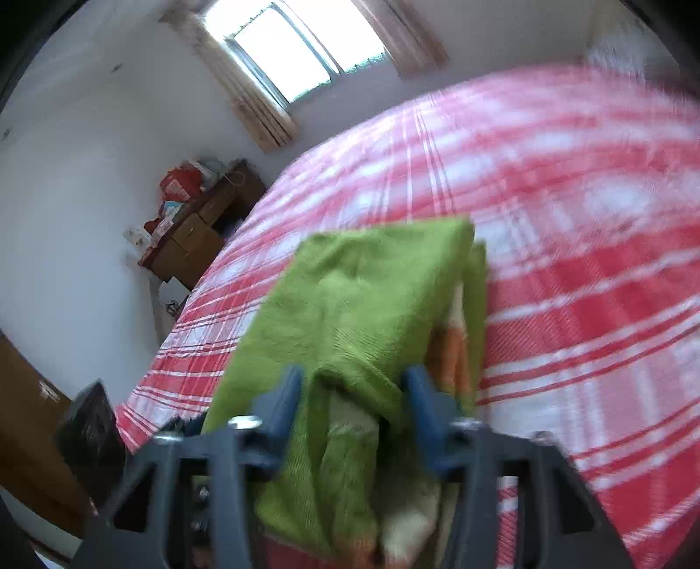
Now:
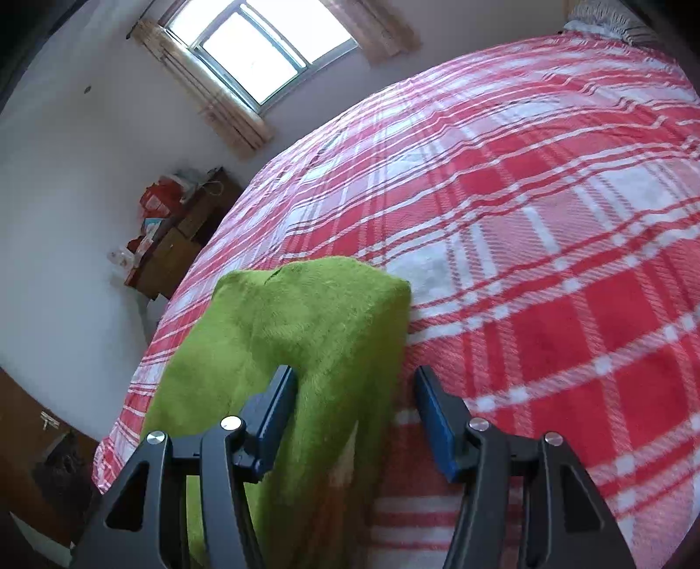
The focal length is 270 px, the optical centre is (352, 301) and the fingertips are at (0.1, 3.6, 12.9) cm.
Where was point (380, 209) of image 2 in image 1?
[447, 197]
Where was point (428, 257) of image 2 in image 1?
[493, 229]
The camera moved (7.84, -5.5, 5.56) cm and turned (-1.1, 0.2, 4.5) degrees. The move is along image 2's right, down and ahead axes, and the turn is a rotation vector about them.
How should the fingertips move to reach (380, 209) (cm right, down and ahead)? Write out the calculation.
Match in image 1: (447, 197)
Lens distortion: too large to triangulate
Estimated depth ≈ 23.3 cm
Right of the camera ≈ 2.5 cm
Down from the camera ≈ -8.3 cm
From the fingertips = (right, down, depth) - fingertips = (2.5, -8.3, 23.3) - (0.1, 3.6, 12.9) = (2.4, -11.9, 10.4) cm
Is that point where the fingertips would close? no
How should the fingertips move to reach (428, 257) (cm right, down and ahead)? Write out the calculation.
Match in image 1: (493, 229)
Lens distortion: too large to triangulate
Estimated depth ≈ 16.6 cm
Right of the camera ≈ 4.9 cm
Down from the camera ≈ -2.8 cm
From the fingertips = (right, down, depth) - fingertips = (4.9, -2.8, 16.6) - (0.1, 3.6, 12.9) = (4.8, -6.4, 3.7) cm
Is that point where the fingertips would close? no
